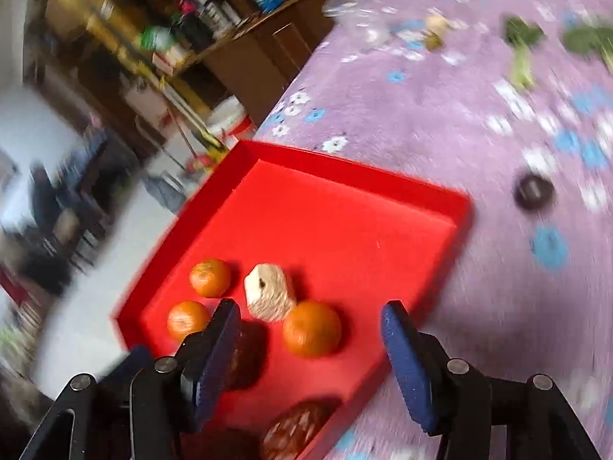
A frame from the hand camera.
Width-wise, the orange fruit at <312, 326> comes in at 3 centimetres.
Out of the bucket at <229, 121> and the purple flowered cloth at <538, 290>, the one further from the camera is the bucket.
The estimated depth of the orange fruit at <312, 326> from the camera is 16 centimetres.
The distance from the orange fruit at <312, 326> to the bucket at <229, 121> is 181 centimetres.
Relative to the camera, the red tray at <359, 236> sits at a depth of 21 centimetres.
